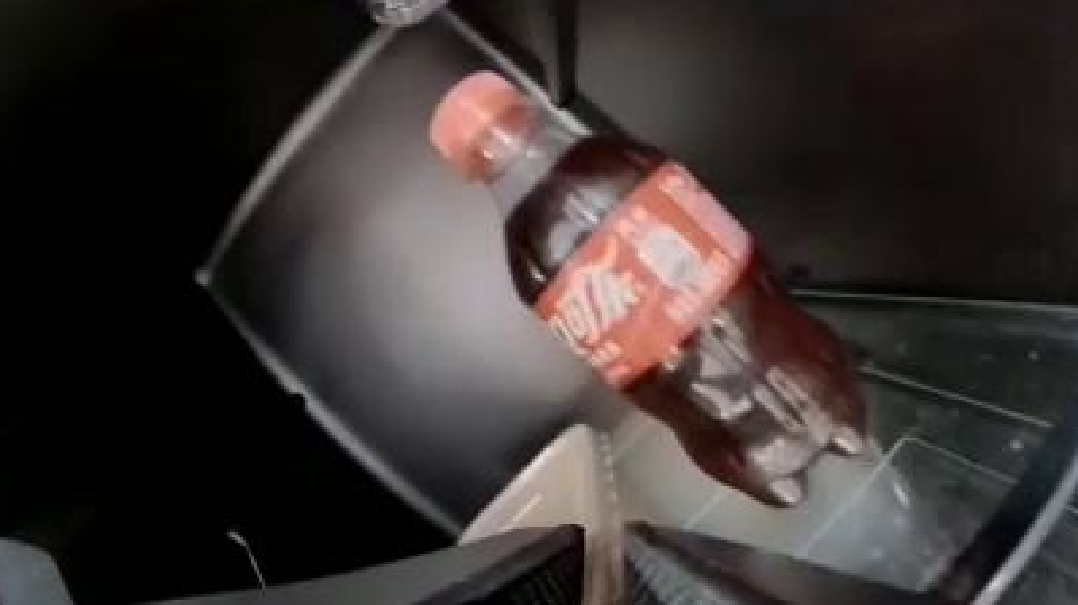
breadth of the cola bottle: 2.2 in.
